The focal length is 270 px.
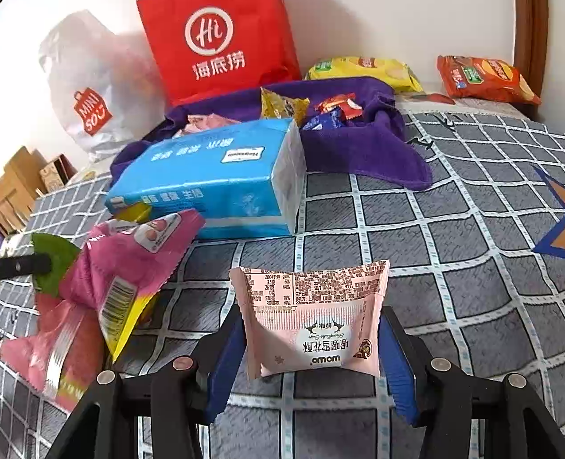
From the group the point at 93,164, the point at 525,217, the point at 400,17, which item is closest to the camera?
the point at 525,217

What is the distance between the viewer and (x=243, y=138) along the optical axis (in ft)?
0.606

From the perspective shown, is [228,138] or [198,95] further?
[198,95]

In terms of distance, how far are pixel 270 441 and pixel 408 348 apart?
0.251 ft

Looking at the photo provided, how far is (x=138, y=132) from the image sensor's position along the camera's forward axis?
0.453 metres

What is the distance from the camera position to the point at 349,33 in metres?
0.392

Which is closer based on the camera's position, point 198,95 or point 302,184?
point 302,184

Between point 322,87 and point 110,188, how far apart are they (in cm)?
33.9

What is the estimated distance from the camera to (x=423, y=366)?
6.6 centimetres

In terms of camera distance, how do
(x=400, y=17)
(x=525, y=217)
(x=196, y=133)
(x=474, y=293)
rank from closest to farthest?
(x=474, y=293) → (x=525, y=217) → (x=196, y=133) → (x=400, y=17)

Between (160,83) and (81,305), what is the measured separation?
18.08 inches

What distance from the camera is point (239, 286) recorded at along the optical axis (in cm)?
10.7

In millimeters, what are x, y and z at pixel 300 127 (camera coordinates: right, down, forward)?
(18, -112, 286)

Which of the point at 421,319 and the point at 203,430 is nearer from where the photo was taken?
the point at 203,430

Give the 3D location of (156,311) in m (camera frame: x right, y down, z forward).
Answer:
(-0.087, 0.055, 0.167)

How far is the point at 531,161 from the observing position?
0.614ft

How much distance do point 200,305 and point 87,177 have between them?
1.471 ft

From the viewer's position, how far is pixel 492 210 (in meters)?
0.158

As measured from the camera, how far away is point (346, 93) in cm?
34.1

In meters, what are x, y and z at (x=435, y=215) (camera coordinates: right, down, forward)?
(0.106, -0.010, 0.169)

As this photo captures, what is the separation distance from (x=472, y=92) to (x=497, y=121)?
4.93 inches

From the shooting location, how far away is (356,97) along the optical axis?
308 mm

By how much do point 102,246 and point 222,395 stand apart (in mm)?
105
